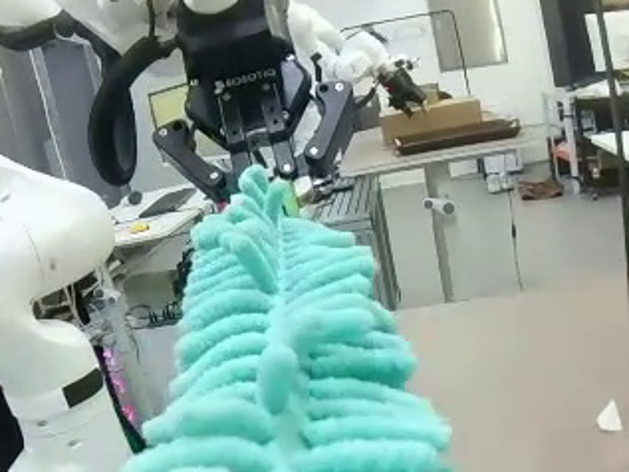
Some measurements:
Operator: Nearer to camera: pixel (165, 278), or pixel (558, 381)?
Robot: Pixel (558, 381)
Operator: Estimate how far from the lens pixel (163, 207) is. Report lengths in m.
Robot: 2.64m
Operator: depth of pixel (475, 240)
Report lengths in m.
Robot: 3.90m
